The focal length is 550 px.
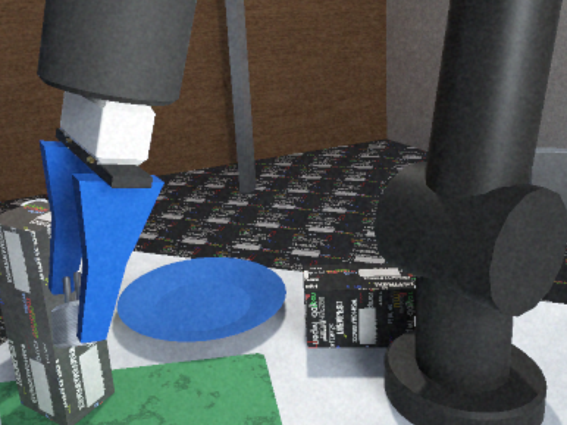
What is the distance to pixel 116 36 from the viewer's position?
0.750ft

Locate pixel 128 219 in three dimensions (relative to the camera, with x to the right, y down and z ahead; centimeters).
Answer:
(-7.8, 0.4, 26.7)

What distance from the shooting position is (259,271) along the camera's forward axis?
80.5 centimetres

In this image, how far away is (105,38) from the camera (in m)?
0.228

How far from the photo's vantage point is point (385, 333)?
2.126 ft

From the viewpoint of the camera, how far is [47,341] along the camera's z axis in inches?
19.69

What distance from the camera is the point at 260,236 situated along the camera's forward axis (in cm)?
269.5

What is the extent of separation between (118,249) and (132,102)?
0.076 m

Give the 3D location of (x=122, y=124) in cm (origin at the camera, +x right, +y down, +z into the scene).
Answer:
(-7.6, -4.2, 25.0)

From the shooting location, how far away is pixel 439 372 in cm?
53.6

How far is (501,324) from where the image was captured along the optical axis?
0.511 meters

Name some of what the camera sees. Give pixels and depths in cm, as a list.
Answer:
- box (357, 305): 63.6 cm
- plate (201, 299): 76.0 cm
